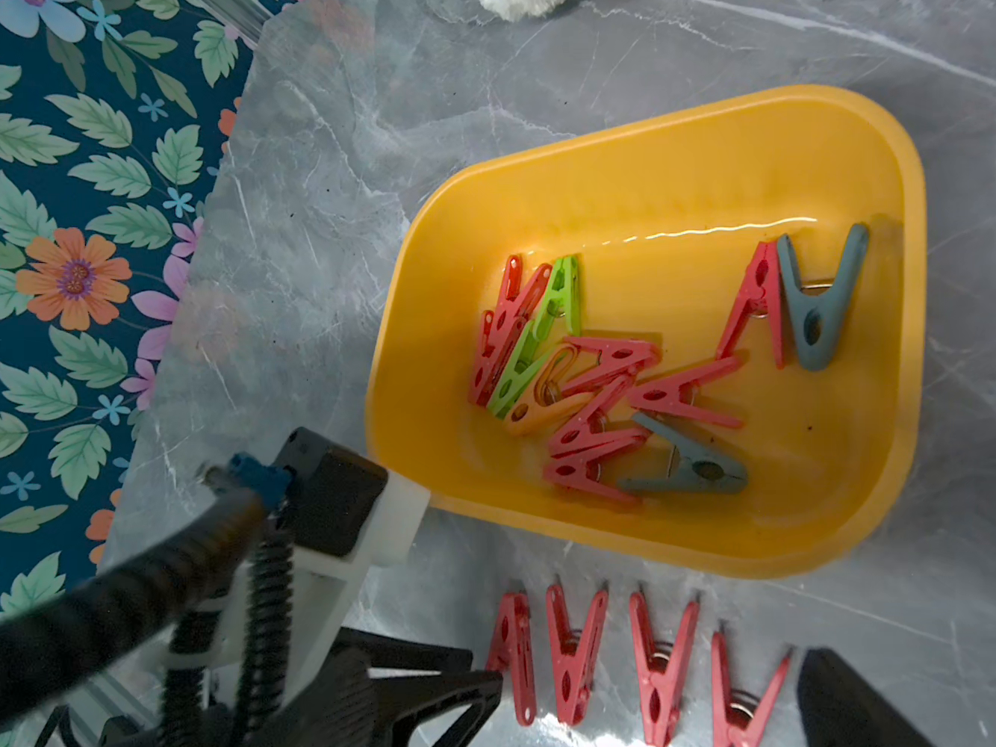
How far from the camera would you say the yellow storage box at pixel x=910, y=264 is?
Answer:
15.0 centimetres, roughly.
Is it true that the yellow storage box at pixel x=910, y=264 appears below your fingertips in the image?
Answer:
No.
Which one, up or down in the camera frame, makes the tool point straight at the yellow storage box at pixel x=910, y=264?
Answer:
Camera frame says up.
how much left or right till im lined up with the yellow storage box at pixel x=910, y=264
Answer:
10.1 centimetres right, more or less.
